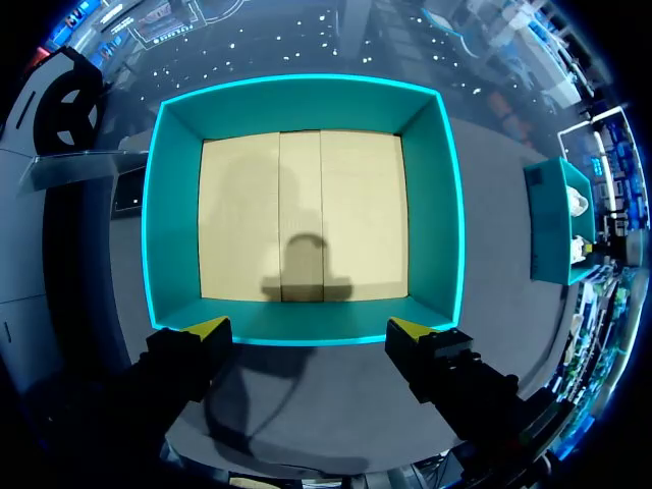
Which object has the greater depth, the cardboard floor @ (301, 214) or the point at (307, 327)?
The cardboard floor @ (301, 214)
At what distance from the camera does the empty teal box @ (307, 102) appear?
~24.5 cm
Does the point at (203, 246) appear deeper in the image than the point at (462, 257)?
Yes
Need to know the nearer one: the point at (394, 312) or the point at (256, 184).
The point at (394, 312)
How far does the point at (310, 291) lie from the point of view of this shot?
~33.2 cm
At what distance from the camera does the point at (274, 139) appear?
~32.4 cm
